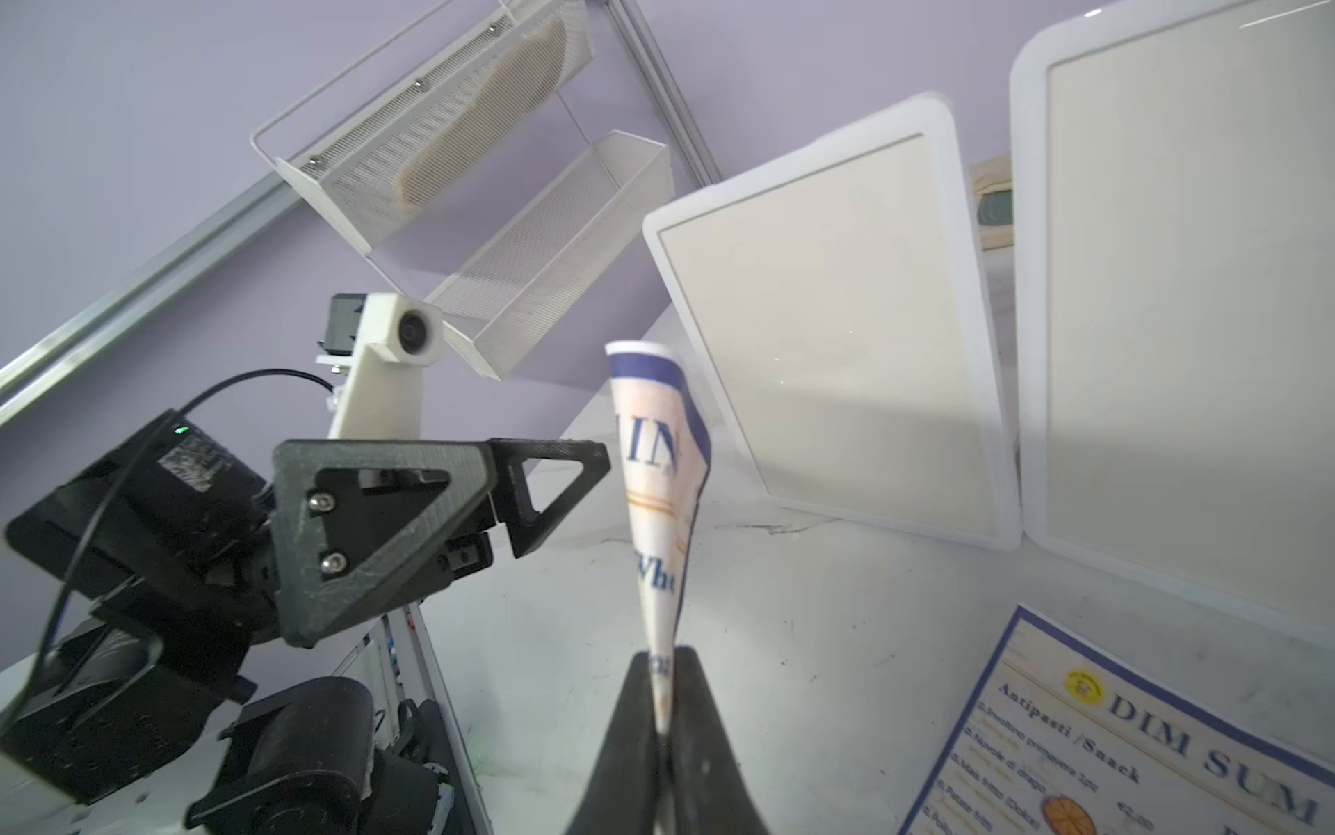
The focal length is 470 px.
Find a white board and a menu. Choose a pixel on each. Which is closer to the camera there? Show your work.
White board: at (818, 259), depth ≈ 22.6 cm
Menu: at (1078, 752), depth ≈ 19.4 cm
Compare the depths: 19.4 < 22.6
Answer: menu
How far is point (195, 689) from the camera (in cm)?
21.3
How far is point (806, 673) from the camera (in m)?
0.27
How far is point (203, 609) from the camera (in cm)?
21.1
